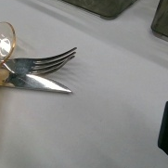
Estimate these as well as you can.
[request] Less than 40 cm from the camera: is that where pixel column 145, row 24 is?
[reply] Yes
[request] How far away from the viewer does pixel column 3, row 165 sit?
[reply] 12.2 cm
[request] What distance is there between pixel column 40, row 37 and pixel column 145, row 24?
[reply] 10.5 cm
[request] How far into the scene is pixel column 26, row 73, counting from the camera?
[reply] 16.7 cm
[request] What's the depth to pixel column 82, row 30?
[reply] 21.3 cm
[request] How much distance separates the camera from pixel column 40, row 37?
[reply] 20.5 cm
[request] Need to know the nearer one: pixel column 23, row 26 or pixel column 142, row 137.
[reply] Pixel column 142, row 137
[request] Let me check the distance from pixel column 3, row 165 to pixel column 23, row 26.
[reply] 15.3 cm
